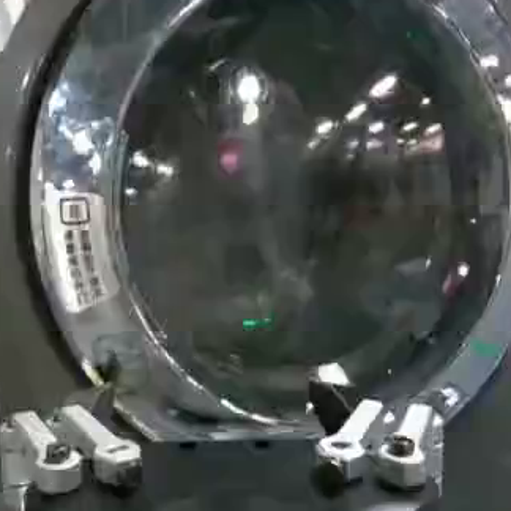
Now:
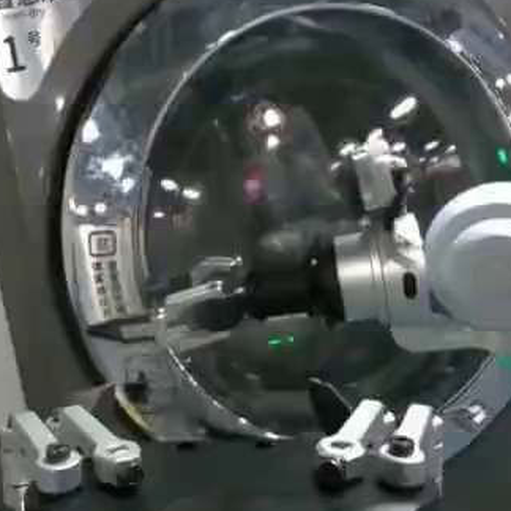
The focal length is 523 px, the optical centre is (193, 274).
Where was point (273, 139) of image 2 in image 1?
[251, 112]
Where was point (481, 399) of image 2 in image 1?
[455, 382]
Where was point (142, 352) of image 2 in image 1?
[115, 331]
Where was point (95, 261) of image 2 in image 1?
[66, 229]
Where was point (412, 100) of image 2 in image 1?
[393, 77]
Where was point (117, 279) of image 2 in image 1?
[89, 250]
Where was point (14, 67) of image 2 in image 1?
out of view
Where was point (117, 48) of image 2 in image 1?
[92, 3]
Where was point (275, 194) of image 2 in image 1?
[252, 172]
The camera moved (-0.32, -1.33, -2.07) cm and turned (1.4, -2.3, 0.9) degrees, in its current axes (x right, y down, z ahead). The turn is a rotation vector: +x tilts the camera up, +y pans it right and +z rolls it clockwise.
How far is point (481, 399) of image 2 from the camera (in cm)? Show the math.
Match in image 1: (455, 382)
Lens distortion: small
Without the rotation = (455, 382) rotated by (-1.4, 2.3, -0.9) degrees = (485, 393)
Parallax in y = 393 − 399 = -6 px, too small to triangulate
Depth by eye ≈ 56.2 cm
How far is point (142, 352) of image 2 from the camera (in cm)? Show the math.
Match in image 1: (115, 331)
Lens distortion: small
Without the rotation = (115, 331) rotated by (-1.4, 2.3, -0.9) degrees = (137, 345)
Parallax in y = 345 − 352 = -7 px, too small to triangulate
Depth by eye ≈ 48.0 cm
